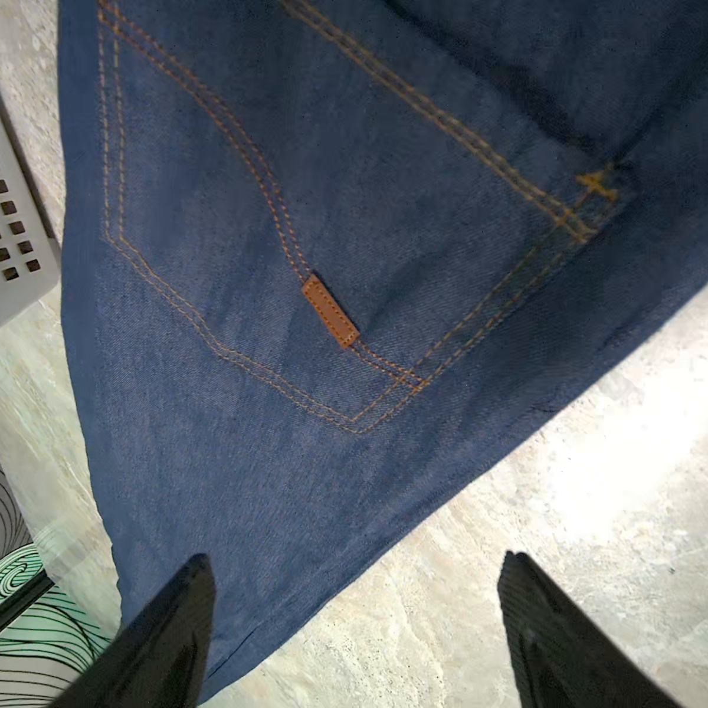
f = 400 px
What distance is the jeans located at x=264, y=491 from the robot's fingertips? Report lengths in millimeters.
Answer:
133
